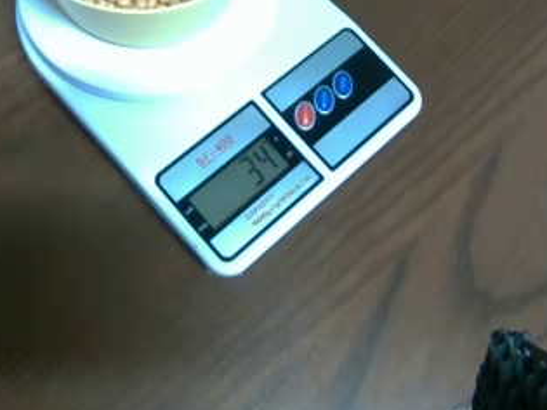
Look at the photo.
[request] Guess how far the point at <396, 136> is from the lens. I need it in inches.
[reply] Looks like 12.6 inches.
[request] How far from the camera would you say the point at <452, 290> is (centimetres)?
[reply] Depth: 29.4 centimetres.
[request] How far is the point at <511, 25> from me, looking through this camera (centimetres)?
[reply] Roughly 35.7 centimetres.
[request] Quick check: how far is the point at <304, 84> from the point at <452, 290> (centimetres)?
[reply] Just about 12.9 centimetres.
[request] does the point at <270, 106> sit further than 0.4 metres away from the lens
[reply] No
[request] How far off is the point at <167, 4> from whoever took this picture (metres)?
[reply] Roughly 0.267 metres.
